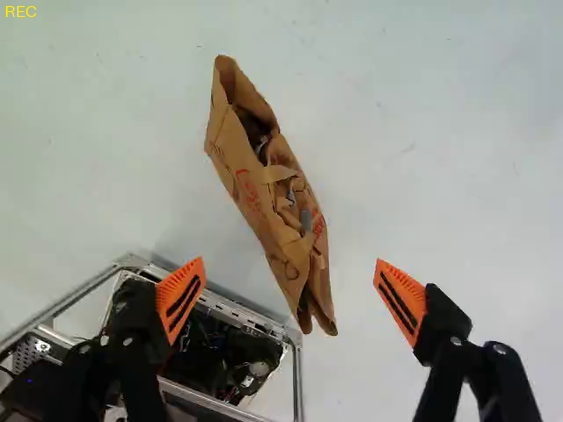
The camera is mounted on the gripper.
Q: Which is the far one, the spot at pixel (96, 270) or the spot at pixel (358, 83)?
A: Of the spot at pixel (96, 270) and the spot at pixel (358, 83), the more remote from the camera is the spot at pixel (96, 270).
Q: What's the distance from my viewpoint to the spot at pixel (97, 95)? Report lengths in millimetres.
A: The camera is separated from the spot at pixel (97, 95) by 482 mm.
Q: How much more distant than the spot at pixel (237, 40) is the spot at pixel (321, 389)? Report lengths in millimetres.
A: Behind the spot at pixel (237, 40), at a greater camera distance, sits the spot at pixel (321, 389), by 341 mm.
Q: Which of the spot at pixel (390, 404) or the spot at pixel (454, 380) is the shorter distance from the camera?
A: Of the spot at pixel (390, 404) and the spot at pixel (454, 380), nearest the camera position is the spot at pixel (454, 380).
